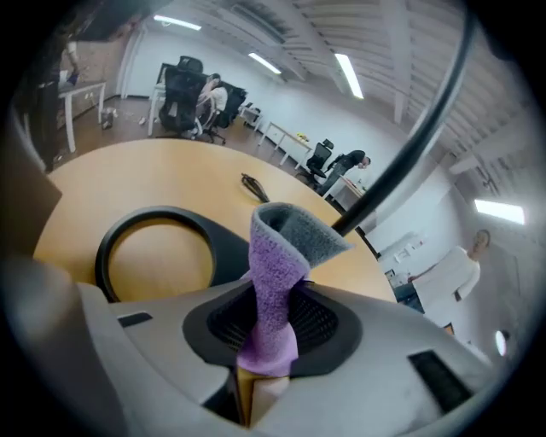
checking depth order, the point at (285, 125) or the folded purple cloth seen at (277, 281) nearer the camera?

I'd say the folded purple cloth seen at (277, 281).

What is the Euclidean distance between the point at (162, 247) and the folded purple cloth seen at (277, 281)? [mm] No need to be exact.

I'd say 136 millimeters.

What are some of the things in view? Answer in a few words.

Round table, cloth, black ring, office chairs, desks, people, ceiling lights

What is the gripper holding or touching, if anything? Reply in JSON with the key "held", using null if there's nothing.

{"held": "purple and grey cloth"}

Give the depth of the point at (320, 208) relative to the camera. [mm] No need to be exact.

Its depth is about 470 millimeters.

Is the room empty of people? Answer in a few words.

No, there are people.

